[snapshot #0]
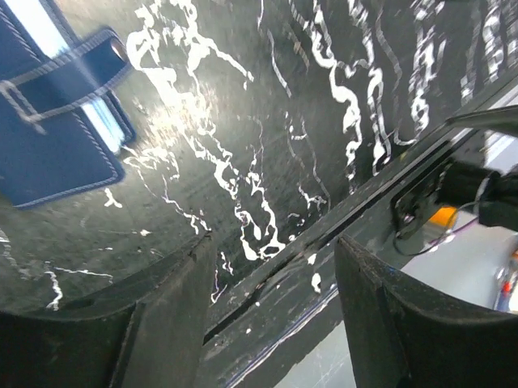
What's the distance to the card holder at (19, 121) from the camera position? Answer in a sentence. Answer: The depth of the card holder at (19, 121) is 7.0 inches.
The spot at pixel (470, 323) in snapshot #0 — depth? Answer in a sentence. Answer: The photo places the spot at pixel (470, 323) in snapshot #0 at a depth of 1.7 inches.
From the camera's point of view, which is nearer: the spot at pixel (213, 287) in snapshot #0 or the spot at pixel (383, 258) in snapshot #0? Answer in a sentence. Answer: Between the spot at pixel (383, 258) in snapshot #0 and the spot at pixel (213, 287) in snapshot #0, the nearer to the camera turns out to be the spot at pixel (213, 287) in snapshot #0.
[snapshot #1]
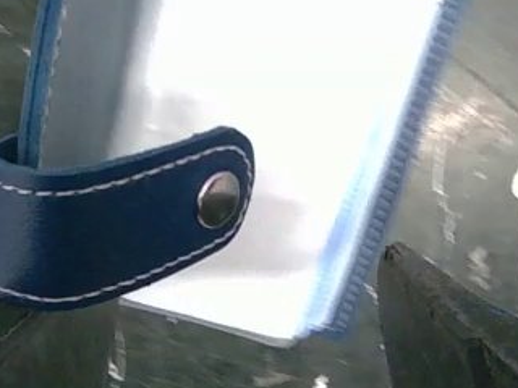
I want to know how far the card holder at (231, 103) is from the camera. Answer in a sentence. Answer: The estimated depth of the card holder at (231, 103) from the camera is 7.2 inches.
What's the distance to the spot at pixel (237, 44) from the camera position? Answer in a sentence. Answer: The spot at pixel (237, 44) lies at roughly 7.0 inches from the camera.
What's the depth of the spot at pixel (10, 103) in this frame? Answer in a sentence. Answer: The camera is separated from the spot at pixel (10, 103) by 7.1 inches.
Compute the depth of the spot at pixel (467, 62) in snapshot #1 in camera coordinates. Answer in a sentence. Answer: The camera's distance to the spot at pixel (467, 62) in snapshot #1 comes out to 7.3 inches.
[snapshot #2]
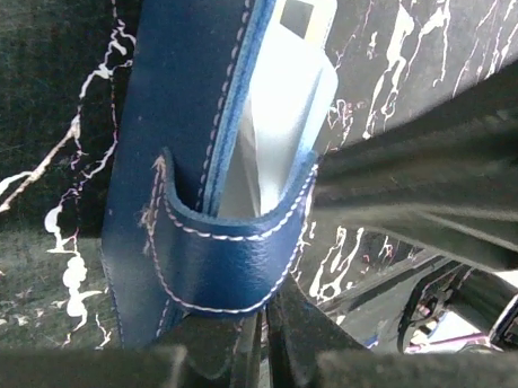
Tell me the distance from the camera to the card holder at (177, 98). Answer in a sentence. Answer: The camera is separated from the card holder at (177, 98) by 4.5 inches.
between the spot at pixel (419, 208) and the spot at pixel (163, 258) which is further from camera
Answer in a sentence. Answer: Of the spot at pixel (419, 208) and the spot at pixel (163, 258), the more remote from the camera is the spot at pixel (419, 208).
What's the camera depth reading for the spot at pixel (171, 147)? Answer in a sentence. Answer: The spot at pixel (171, 147) has a depth from the camera of 4.6 inches.
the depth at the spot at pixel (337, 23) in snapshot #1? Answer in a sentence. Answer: Looking through the camera, the spot at pixel (337, 23) in snapshot #1 is about 7.0 inches away.
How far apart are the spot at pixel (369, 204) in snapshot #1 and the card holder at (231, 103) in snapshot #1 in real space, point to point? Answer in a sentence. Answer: Measured point to point, the spot at pixel (369, 204) in snapshot #1 and the card holder at (231, 103) in snapshot #1 are 1.9 inches apart.
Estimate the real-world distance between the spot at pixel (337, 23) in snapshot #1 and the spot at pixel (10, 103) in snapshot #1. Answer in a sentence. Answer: The direct distance between the spot at pixel (337, 23) in snapshot #1 and the spot at pixel (10, 103) in snapshot #1 works out to 3.4 inches.
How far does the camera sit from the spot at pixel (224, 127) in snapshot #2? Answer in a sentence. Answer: The range from the camera to the spot at pixel (224, 127) in snapshot #2 is 3.8 inches.
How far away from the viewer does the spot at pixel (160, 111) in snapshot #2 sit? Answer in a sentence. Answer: The range from the camera to the spot at pixel (160, 111) in snapshot #2 is 4.9 inches.
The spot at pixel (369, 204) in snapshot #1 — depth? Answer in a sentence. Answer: The scene depth at the spot at pixel (369, 204) in snapshot #1 is 7.8 inches.
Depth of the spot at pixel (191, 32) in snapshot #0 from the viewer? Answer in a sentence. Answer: The estimated depth of the spot at pixel (191, 32) in snapshot #0 from the camera is 9.3 inches.
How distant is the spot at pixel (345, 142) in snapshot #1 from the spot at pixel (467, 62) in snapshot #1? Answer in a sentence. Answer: Taking depth into account, the spot at pixel (467, 62) in snapshot #1 and the spot at pixel (345, 142) in snapshot #1 are 1.5 inches apart.
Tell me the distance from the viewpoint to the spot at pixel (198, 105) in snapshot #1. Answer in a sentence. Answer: The camera sees the spot at pixel (198, 105) in snapshot #1 at a depth of 7.1 inches.
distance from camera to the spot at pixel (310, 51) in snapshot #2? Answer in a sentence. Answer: The distance between the lens and the spot at pixel (310, 51) in snapshot #2 is 4.4 inches.
